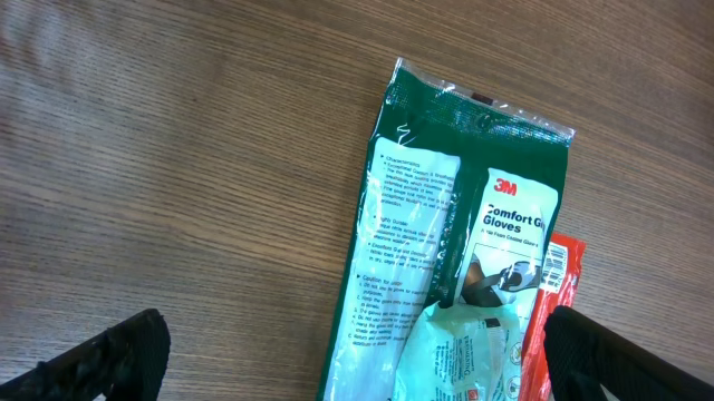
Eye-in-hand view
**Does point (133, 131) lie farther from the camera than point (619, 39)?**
no

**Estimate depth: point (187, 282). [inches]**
~7.4 in

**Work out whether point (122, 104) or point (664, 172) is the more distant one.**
point (664, 172)

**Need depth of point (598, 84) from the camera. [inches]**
~10.0 in

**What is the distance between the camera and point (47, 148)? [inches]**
~6.7 in

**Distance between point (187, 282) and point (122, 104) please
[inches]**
~3.7 in

